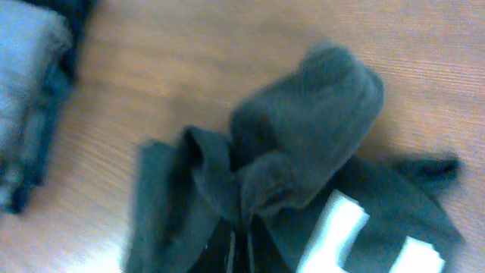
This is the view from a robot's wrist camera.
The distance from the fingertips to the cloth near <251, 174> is 7.5 centimetres.
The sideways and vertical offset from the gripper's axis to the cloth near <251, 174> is 0.8 centimetres right and 2.3 centimetres down.
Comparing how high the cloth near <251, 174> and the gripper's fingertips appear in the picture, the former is higher.
